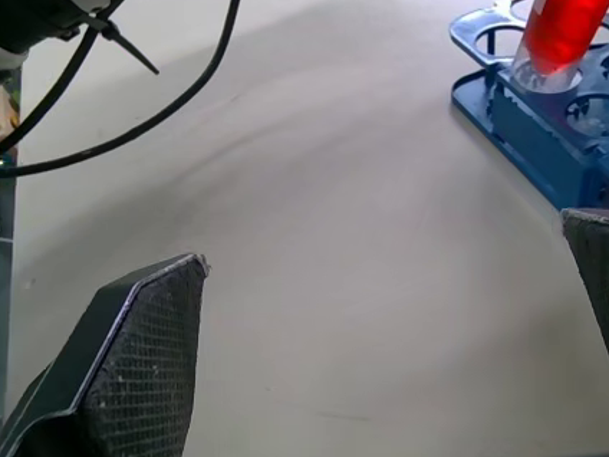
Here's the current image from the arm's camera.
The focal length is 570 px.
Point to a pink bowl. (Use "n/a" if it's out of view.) n/a
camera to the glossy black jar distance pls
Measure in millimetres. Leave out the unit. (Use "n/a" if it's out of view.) n/a
